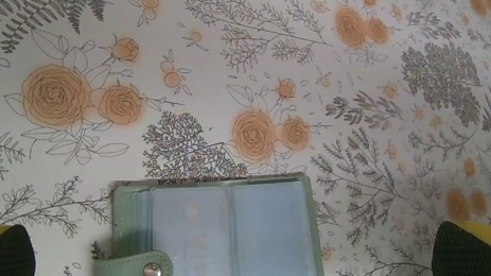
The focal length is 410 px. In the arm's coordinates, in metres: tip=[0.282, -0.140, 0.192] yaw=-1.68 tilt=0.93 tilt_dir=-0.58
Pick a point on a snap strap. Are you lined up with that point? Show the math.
Snap strap: at (130, 272)
Where the gripper would land, going straight down: (70, 243)
Offset right in the picture ≈ 0.031 m
Offset up in the picture ≈ -0.015 m
Picture right, in the arm's axes = (cos(yaw), sin(yaw)) = (cos(-1.68), sin(-1.68)) = (-0.109, -0.994)
Picture up, in the arm's axes = (-sin(yaw), cos(yaw)) = (0.994, -0.109)
Move = offset right × picture right + offset up × picture up = 0.031 × (-0.109, -0.994) + (-0.015) × (0.994, -0.109) = (-0.018, -0.029) m
Target = tip + move = (0.282, -0.140) + (-0.018, -0.029) = (0.264, -0.169) m
Distance to move = √((-0.018)² + (-0.029)²) = 0.034 m
Lined up (within 0.02 m)? 0.034 ≥ 0.02, so no
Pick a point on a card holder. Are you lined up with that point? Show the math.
Card holder: at (221, 256)
Where the gripper would land, going straight down: (70, 243)
Offset right in the picture ≈ 0.096 m
Offset up in the picture ≈ -0.009 m
Picture right, in the arm's axes = (cos(yaw), sin(yaw)) = (cos(-1.68), sin(-1.68)) = (-0.109, -0.994)
Picture up, in the arm's axes = (-sin(yaw), cos(yaw)) = (0.994, -0.109)
Move = offset right × picture right + offset up × picture up = 0.096 × (-0.109, -0.994) + (-0.009) × (0.994, -0.109) = (-0.019, -0.094) m
Target = tip + move = (0.282, -0.140) + (-0.019, -0.094) = (0.263, -0.234) m
Distance to move = √((-0.019)² + (-0.094)²) = 0.096 m
Lined up (within 0.02 m)? 0.096 ≥ 0.02, so no
